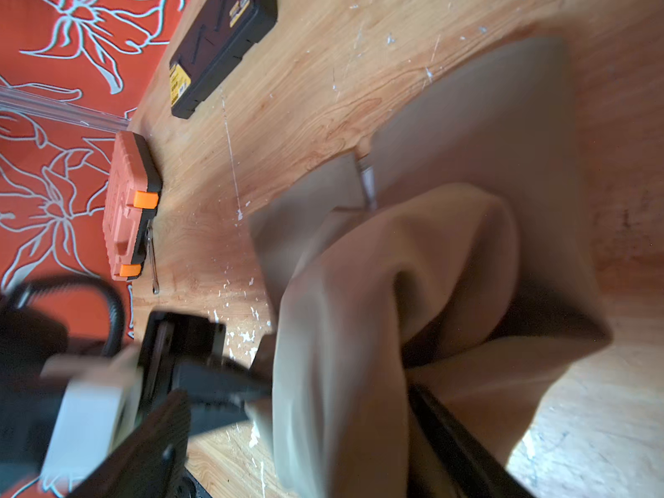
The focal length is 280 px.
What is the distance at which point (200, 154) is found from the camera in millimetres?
413

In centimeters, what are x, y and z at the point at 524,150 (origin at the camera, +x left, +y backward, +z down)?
(-9.4, -15.0, -4.5)

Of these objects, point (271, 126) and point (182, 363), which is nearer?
point (182, 363)

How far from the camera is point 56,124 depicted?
0.638 meters

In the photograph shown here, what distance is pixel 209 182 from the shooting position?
392mm

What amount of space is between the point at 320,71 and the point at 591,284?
0.231 metres

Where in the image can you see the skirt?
(427, 259)

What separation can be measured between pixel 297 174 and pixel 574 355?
0.220m

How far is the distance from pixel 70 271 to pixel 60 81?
416mm

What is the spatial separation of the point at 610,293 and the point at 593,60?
0.096 metres

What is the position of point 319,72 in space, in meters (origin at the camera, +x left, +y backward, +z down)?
(0.013, -0.247, -0.146)

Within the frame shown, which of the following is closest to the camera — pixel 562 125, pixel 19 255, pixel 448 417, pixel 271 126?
pixel 448 417

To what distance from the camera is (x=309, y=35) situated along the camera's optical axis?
25.5 centimetres

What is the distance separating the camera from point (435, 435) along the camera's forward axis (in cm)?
8.4

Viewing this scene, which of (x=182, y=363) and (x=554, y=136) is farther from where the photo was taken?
(x=182, y=363)

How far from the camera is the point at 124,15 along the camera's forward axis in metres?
0.478

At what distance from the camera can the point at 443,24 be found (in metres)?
0.179

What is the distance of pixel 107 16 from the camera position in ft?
1.544
